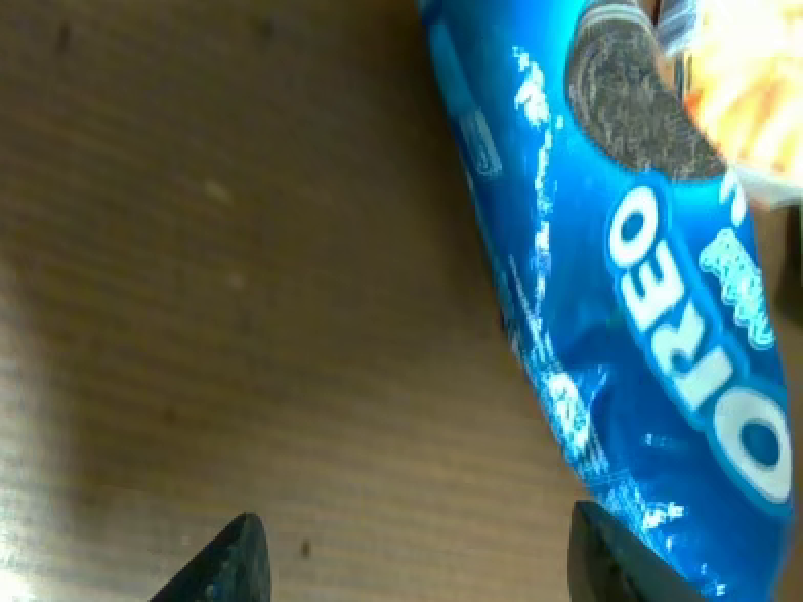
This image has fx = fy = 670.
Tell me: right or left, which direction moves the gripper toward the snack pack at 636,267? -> Right
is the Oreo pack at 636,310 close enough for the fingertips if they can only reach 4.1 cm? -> No
